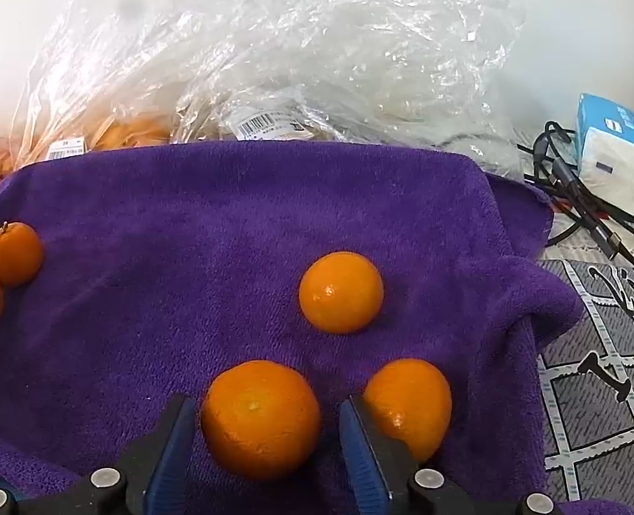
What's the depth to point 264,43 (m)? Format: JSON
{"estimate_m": 0.271}

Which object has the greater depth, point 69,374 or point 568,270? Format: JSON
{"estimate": "point 568,270"}

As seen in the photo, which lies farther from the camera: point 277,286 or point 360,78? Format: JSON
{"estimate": "point 360,78"}

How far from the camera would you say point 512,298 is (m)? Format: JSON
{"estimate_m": 0.126}

